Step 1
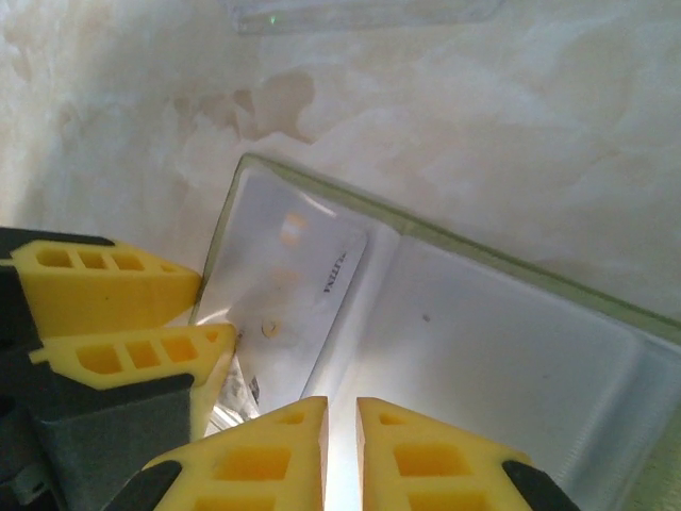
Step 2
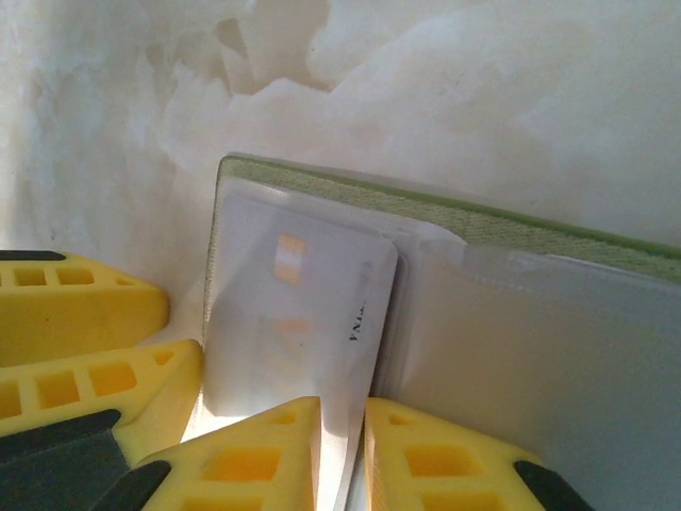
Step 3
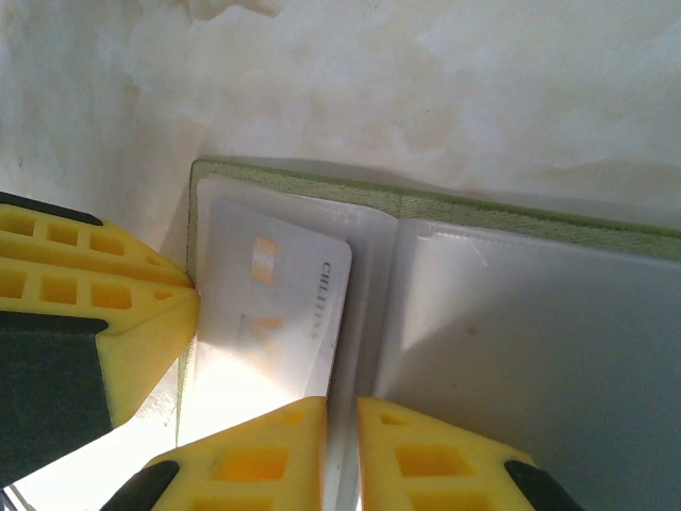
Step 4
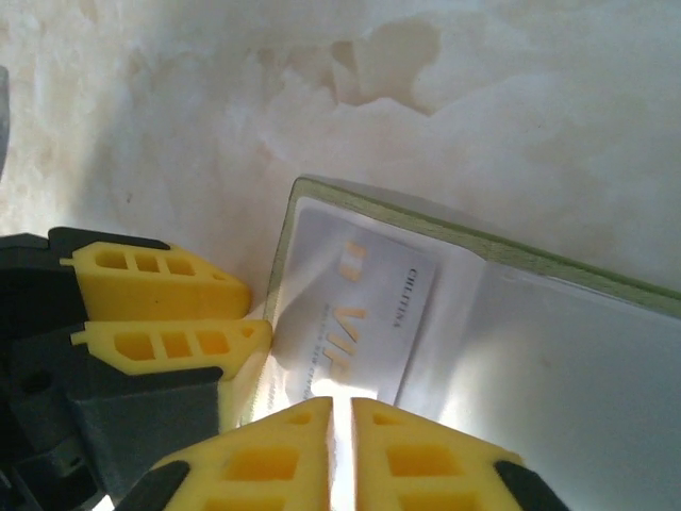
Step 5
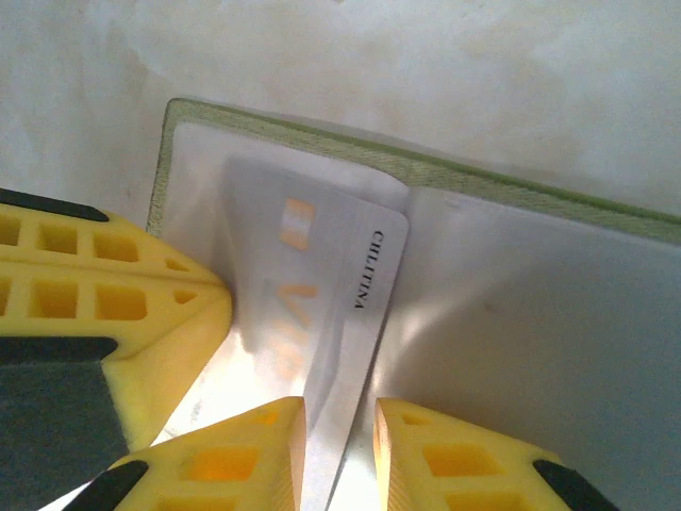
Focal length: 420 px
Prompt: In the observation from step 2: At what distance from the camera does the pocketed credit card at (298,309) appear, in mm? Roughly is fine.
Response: 108

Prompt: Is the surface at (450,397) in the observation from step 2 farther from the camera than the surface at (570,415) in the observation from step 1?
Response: no

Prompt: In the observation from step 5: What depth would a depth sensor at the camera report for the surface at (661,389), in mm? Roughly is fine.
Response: 73

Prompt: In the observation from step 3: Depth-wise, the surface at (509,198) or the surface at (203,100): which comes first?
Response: surface at (509,198)

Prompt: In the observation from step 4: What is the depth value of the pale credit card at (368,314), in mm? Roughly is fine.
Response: 133

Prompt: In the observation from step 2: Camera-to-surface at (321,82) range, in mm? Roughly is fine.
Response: 99

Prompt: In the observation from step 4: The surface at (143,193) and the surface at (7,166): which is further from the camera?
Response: surface at (7,166)

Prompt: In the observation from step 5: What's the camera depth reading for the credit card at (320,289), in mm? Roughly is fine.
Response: 103

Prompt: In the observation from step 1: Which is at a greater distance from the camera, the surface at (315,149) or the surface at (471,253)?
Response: surface at (315,149)

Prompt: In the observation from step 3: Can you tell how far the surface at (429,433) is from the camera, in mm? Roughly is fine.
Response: 73

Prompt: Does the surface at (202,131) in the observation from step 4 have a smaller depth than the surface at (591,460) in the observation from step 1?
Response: no

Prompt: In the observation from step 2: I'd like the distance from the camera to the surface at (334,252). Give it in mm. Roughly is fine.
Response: 99

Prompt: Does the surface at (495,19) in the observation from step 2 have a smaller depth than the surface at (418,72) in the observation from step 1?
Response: yes

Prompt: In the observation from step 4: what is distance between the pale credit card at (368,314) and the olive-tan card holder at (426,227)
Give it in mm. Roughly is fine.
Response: 33

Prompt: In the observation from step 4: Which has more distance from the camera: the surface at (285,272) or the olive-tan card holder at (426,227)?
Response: surface at (285,272)

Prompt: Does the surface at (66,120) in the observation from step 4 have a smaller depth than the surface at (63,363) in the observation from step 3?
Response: no

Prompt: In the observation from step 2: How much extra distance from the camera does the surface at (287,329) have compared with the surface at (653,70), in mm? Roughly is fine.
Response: 47

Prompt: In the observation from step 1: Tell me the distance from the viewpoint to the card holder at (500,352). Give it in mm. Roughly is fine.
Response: 117

